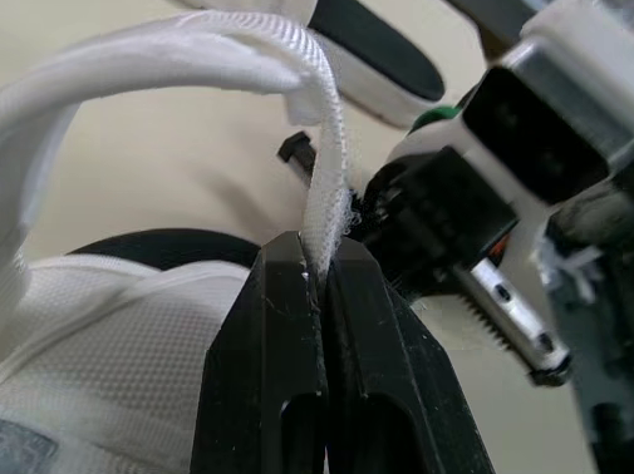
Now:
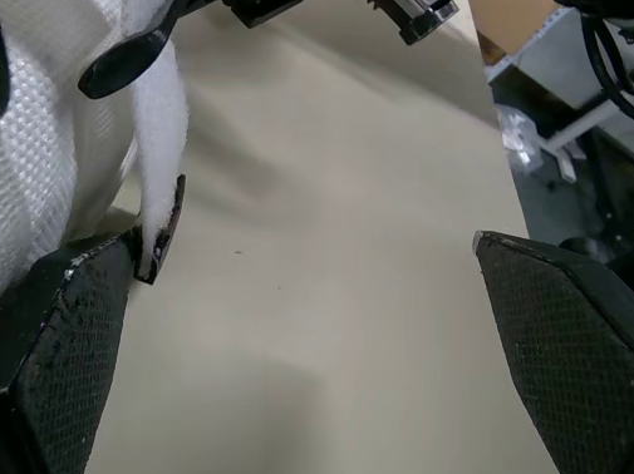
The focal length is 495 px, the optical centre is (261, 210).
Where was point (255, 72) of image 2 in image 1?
hidden
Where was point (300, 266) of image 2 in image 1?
out of view
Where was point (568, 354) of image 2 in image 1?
on the gripper
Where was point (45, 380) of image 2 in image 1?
on the gripper
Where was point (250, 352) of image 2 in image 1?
out of view
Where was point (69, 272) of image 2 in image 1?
on the gripper
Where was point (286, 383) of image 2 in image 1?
out of view
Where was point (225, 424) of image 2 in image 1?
out of view
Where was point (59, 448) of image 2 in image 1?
on the gripper
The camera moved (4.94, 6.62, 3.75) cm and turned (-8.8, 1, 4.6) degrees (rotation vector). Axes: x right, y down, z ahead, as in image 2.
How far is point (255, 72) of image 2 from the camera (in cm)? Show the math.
In image 1: hidden, so can't triangulate
Depth ≈ 17.6 cm
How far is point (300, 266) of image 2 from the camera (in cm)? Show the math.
In image 1: out of view, so can't triangulate
Depth ≈ 14.0 cm
